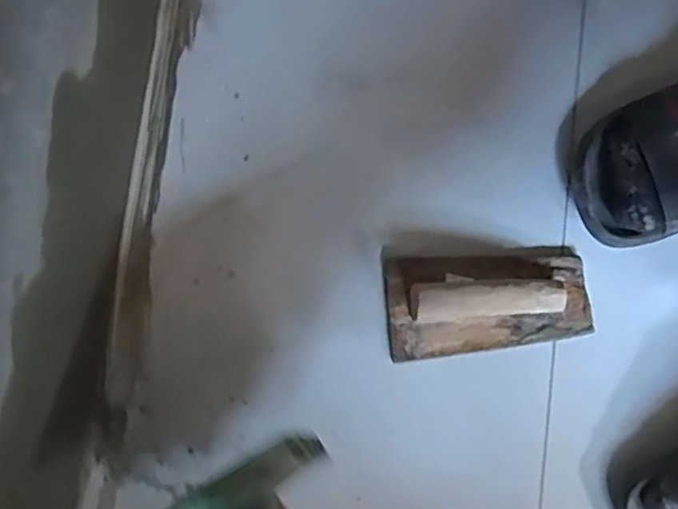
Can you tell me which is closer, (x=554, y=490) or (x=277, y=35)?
(x=554, y=490)

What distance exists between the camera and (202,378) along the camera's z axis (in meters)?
0.465

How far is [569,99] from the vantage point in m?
0.511

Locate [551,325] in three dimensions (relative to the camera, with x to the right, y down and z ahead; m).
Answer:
(0.161, 0.054, 0.471)

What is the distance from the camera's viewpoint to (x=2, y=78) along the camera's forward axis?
30.9 centimetres

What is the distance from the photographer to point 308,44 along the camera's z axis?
51.6cm

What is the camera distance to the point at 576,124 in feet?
1.656

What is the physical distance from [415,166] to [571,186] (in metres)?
0.122

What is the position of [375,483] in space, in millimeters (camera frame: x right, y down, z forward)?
(27, 171, 463)

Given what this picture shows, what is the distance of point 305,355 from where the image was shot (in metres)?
0.473

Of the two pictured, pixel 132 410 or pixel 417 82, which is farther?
pixel 417 82

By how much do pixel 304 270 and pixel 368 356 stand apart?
83mm

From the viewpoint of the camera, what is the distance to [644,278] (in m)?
0.480

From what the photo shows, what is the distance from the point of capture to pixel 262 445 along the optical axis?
0.460 metres

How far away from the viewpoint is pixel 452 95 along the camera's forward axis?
51.6cm

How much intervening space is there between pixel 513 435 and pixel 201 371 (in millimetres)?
240

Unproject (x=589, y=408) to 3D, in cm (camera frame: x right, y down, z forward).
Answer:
(18.9, 11.6, 47.0)

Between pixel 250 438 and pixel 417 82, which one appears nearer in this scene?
pixel 250 438

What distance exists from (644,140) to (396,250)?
0.202 m

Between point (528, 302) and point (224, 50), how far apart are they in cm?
31.3

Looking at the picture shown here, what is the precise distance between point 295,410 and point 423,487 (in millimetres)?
112
